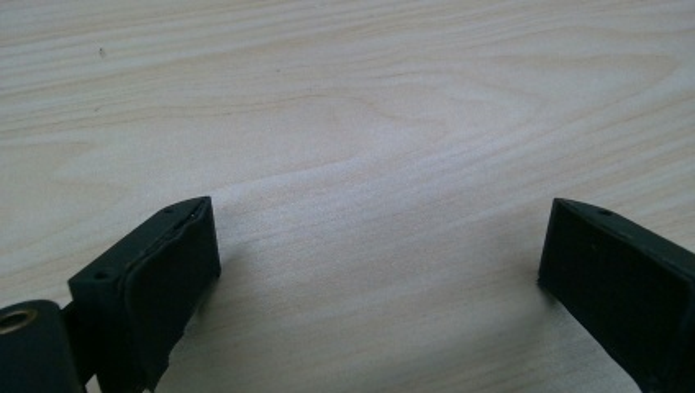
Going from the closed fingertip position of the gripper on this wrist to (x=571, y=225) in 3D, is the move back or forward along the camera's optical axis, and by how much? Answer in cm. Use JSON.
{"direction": "back", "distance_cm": 3.7}

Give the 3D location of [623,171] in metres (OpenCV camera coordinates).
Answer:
(0.091, -0.008, 0.116)

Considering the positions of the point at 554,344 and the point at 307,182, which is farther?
the point at 307,182

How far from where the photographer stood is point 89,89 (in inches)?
5.22

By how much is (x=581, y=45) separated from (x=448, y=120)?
0.233ft

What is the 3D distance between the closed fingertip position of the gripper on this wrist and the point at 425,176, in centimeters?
2.1

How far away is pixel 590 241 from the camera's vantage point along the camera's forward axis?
0.073m

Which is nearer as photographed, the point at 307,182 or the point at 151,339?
the point at 151,339

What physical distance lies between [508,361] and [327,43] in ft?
0.417

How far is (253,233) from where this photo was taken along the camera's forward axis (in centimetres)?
10.7

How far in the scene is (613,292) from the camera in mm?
68

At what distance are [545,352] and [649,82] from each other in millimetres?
114

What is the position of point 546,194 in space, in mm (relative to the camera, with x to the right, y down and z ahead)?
(64, -1, 113)

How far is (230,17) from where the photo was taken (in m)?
0.151

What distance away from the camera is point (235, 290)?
99 millimetres

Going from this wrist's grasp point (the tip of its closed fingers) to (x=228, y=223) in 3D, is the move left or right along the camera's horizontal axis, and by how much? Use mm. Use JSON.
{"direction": "left", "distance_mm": 46}

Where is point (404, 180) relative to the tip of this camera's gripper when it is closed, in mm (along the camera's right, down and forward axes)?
(9, -13, 1)

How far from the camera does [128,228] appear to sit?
0.352 ft

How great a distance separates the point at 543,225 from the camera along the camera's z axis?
0.109 meters

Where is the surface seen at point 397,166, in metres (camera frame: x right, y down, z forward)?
(0.016, -0.010, 0.117)

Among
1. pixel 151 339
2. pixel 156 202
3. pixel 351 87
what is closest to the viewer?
pixel 151 339

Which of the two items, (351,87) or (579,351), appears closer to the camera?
(579,351)

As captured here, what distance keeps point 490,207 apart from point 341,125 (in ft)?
0.185

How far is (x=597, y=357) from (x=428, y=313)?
1.75 inches

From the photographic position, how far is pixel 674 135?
12.3 centimetres

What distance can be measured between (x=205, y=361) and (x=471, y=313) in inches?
2.80

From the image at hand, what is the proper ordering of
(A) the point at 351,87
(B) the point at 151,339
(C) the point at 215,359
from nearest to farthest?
1. (B) the point at 151,339
2. (C) the point at 215,359
3. (A) the point at 351,87
